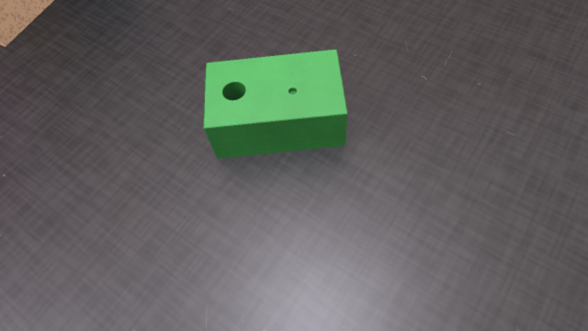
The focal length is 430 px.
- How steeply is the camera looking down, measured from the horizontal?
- 60 degrees
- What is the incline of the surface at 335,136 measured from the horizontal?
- 90 degrees
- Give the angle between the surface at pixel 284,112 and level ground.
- 0 degrees
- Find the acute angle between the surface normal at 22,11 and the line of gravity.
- 90 degrees
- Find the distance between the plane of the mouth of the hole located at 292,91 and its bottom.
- 0.3 cm
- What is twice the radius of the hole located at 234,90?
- 1.5 cm
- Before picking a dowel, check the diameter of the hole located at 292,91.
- 0.5 cm
